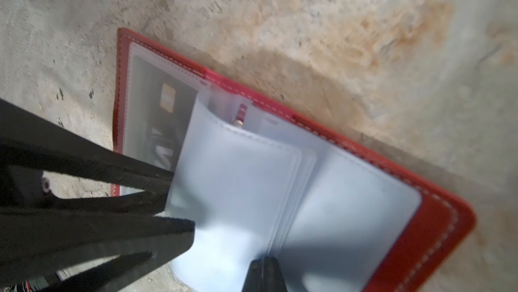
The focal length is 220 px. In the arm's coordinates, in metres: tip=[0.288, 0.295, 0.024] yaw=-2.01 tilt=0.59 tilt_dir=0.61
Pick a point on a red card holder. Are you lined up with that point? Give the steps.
Red card holder: at (442, 221)
Spot straight below the gripper: (271, 259)
Gap right in the picture: about 0.059 m
Gap up in the picture: about 0.034 m
Picture right, in the arm's axes = (cos(yaw), sin(yaw)) = (cos(-2.01), sin(-2.01)) = (-0.425, -0.905)
Picture up, in the arm's axes = (-sin(yaw), cos(yaw)) = (0.905, -0.425)
Move = gap right * picture right + gap up * picture up = 0.059 * (-0.425, -0.905) + 0.034 * (0.905, -0.425) = (0.006, -0.068) m
Target = tip + move = (0.288, 0.295) + (0.006, -0.068) = (0.294, 0.227) m
Length of the move = sqrt(0.006^2 + (-0.068)^2) = 0.068 m
Lined up (within 0.02 m)? 0.068 >= 0.02, so no
